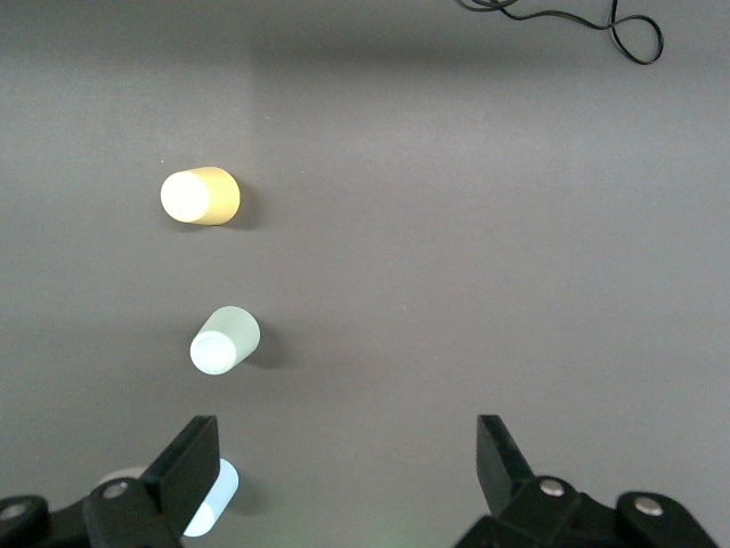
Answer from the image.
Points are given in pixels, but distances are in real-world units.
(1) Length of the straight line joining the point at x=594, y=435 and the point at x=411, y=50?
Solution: ~60.1 centimeters
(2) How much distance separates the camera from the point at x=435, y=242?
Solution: ~59.6 centimeters
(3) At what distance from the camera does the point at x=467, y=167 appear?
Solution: ~57.7 centimeters
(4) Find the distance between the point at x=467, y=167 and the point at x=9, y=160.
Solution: ~59.5 centimeters
